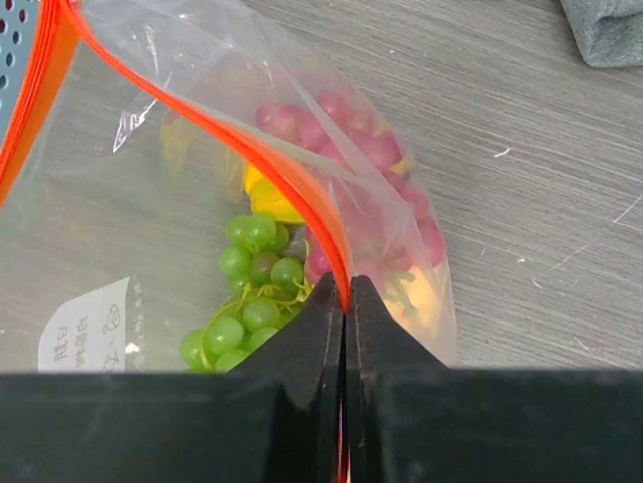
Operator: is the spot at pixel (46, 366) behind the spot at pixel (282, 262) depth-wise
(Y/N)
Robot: Y.
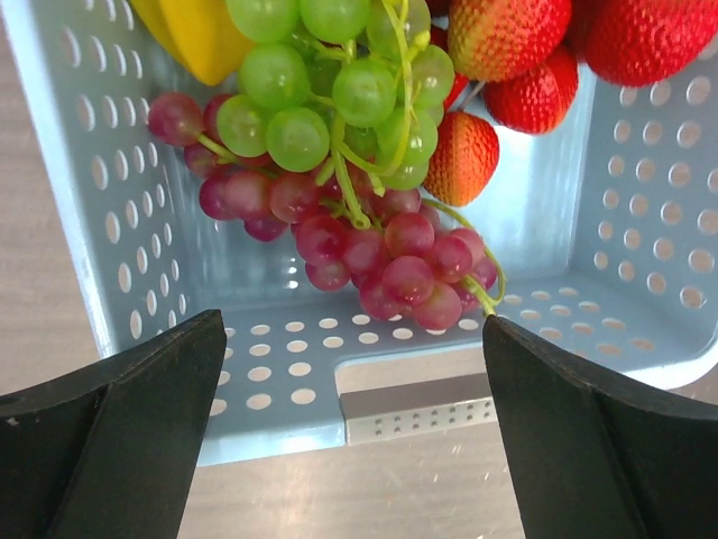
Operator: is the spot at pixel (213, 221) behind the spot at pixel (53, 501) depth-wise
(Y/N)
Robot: Y.
